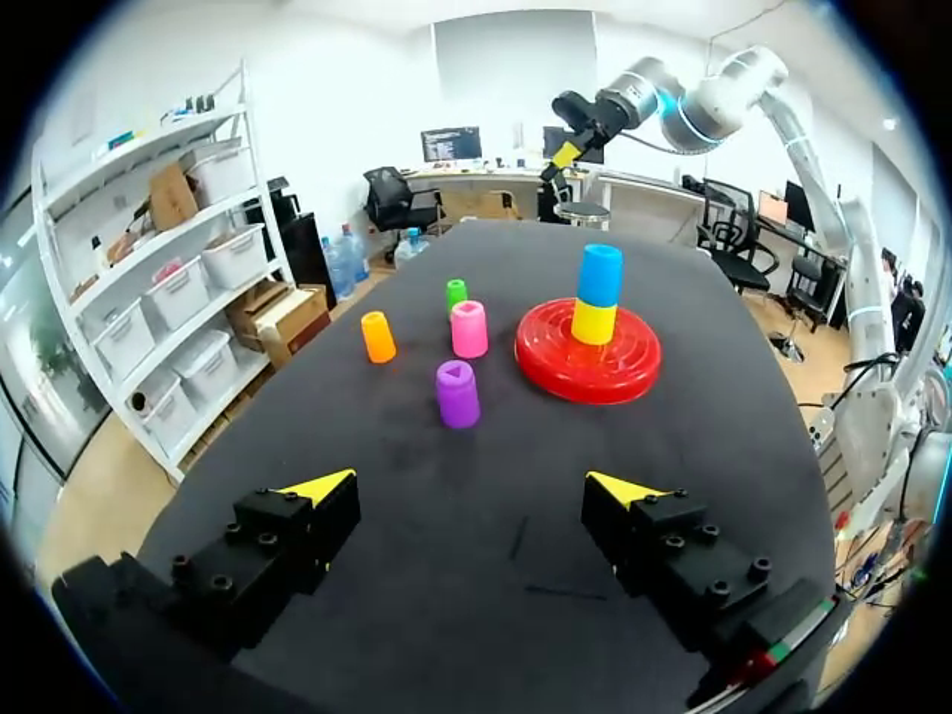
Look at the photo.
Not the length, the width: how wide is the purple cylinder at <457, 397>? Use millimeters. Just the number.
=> 33
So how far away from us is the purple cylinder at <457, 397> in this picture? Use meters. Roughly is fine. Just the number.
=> 0.26
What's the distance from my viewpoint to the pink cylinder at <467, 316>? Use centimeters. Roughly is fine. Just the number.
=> 33
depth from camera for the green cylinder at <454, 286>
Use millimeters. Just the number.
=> 395
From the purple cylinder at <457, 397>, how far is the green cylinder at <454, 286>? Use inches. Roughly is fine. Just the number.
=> 7
